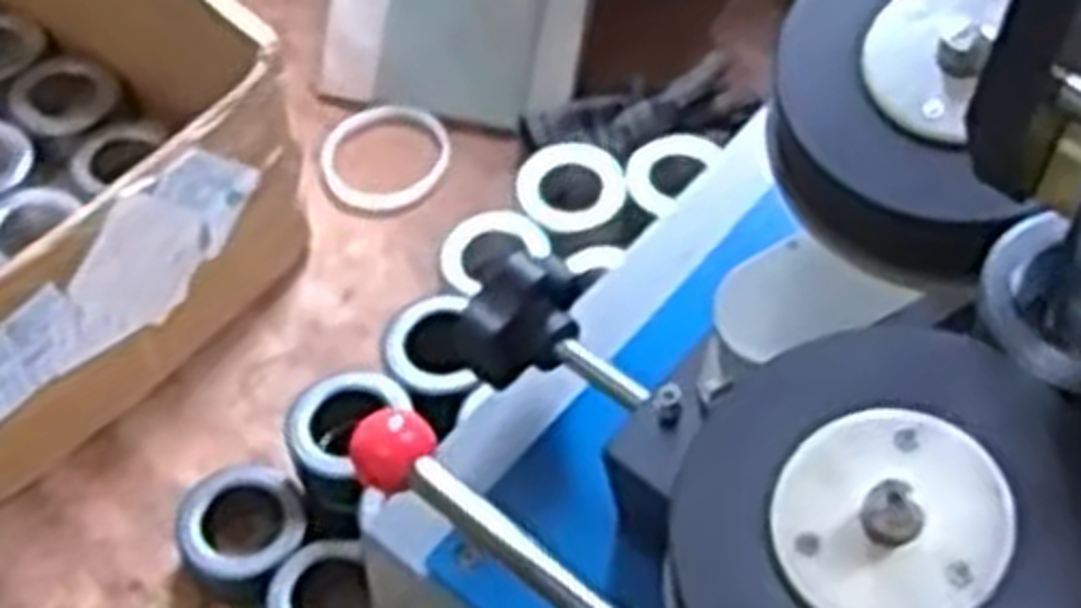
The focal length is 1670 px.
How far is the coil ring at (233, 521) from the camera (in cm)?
93.4
